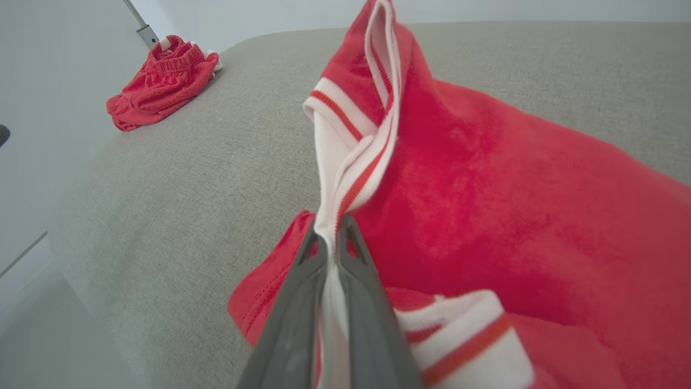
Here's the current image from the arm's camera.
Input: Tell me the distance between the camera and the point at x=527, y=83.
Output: About 0.202 m from the camera.
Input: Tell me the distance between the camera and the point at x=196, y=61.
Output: About 0.397 m from the camera.
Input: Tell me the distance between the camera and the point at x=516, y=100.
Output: About 0.193 m from the camera.
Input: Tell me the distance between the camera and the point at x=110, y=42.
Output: About 0.822 m from the camera.
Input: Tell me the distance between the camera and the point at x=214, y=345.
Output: About 0.155 m from the camera.
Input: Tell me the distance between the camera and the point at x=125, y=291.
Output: About 0.213 m from the camera.
